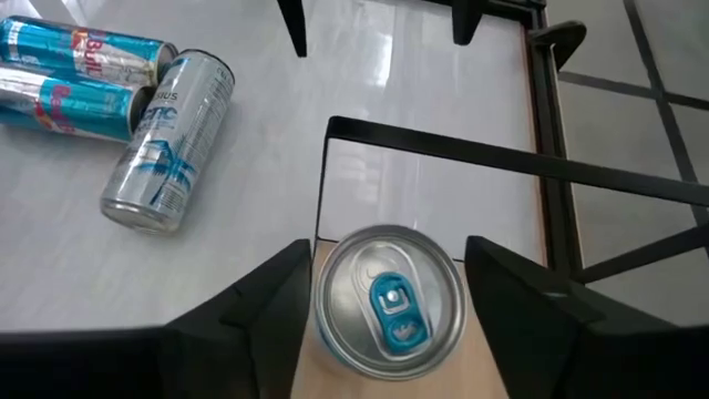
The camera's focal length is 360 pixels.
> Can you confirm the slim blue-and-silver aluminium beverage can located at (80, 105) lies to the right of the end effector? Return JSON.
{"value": false}
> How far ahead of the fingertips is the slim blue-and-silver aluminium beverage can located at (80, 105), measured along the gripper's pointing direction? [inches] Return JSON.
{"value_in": 7.7}
